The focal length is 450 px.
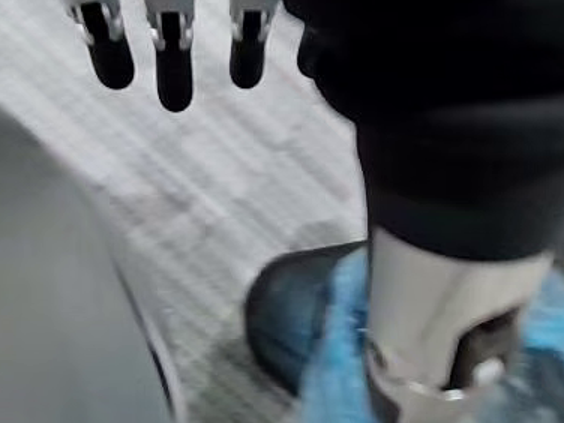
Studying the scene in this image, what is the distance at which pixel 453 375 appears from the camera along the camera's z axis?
0.360 ft

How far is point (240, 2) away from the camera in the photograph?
0.439 feet

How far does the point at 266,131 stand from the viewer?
1.873 ft

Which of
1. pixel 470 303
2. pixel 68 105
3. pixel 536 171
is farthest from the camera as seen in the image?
pixel 68 105

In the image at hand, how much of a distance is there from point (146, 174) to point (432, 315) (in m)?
0.460

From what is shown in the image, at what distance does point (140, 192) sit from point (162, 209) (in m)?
0.032

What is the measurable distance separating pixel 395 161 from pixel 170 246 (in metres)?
0.471

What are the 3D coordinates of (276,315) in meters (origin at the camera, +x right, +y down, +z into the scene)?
(-0.007, 0.114, 0.514)

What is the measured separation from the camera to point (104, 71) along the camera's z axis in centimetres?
15.7

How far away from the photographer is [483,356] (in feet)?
0.335

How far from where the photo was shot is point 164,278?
19.84 inches

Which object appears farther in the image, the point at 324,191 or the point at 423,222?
the point at 324,191

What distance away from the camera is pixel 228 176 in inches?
21.49

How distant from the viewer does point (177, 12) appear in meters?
0.132

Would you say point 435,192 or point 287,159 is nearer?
point 435,192

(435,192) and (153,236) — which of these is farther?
(153,236)

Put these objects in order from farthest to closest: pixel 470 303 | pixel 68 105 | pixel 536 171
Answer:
pixel 68 105 > pixel 470 303 > pixel 536 171

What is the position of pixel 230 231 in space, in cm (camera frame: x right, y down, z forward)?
(-6.2, 2.3, 53.9)

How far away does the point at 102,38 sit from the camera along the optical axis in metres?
0.142

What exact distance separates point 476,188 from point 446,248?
0.046ft

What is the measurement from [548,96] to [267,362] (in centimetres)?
50.9

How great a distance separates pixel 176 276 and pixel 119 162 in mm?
146

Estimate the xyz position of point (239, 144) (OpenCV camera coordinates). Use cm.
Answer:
(-5.3, -8.3, 55.5)
